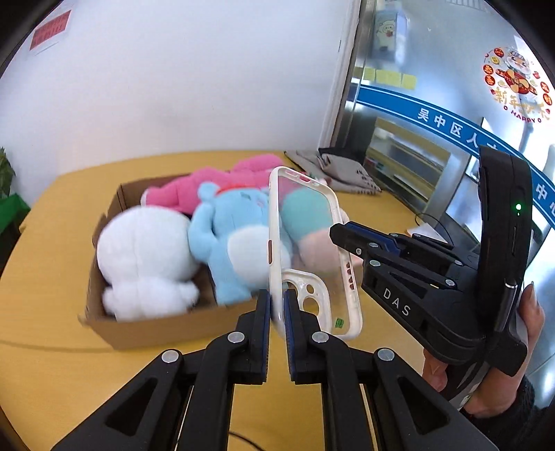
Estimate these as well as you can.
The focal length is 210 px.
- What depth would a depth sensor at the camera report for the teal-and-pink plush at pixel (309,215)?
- Roughly 34.0 centimetres.
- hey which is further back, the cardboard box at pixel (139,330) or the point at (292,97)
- The point at (292,97).
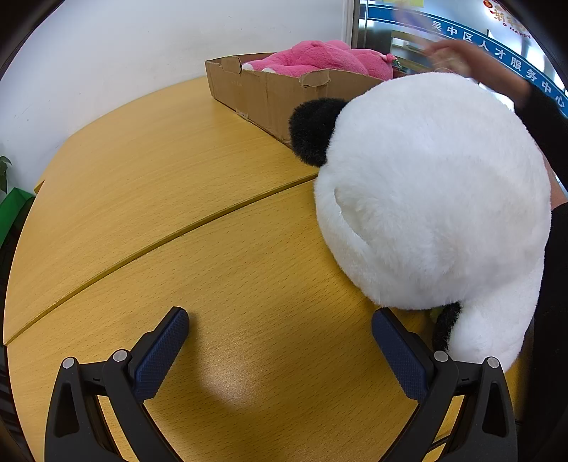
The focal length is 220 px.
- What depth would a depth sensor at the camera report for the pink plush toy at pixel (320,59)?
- Roughly 27.3 centimetres.
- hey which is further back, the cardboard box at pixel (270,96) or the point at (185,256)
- The cardboard box at pixel (270,96).
